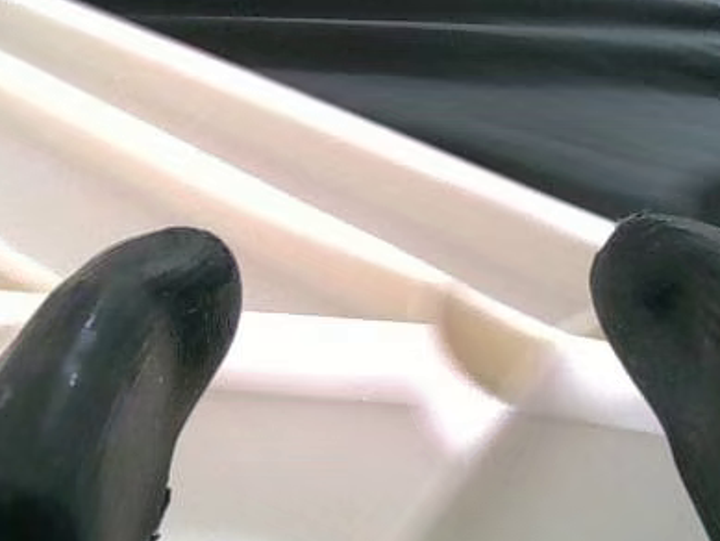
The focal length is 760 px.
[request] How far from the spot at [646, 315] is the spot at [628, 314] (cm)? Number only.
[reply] 0.5
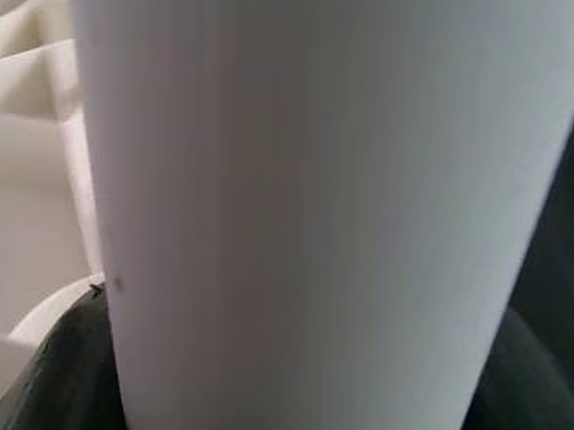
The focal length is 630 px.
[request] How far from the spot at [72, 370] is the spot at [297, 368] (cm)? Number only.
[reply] 2.6
